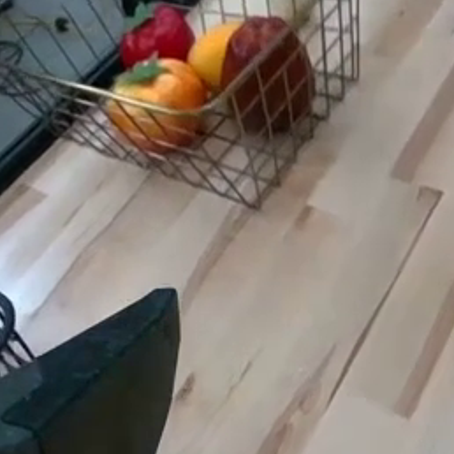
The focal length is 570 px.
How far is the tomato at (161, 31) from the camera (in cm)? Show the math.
True span ≈ 6.1 cm
Edges: (123, 38), (189, 27)
Span in the image = √((189 - 123)² + (38 - 27)²) = 67 px
Depth = focal length × true span / span in the image = 570 × 6.1 / 67 = 51.9 cm
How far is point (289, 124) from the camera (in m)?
0.461
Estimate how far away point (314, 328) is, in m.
0.352
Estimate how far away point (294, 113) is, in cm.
45.5
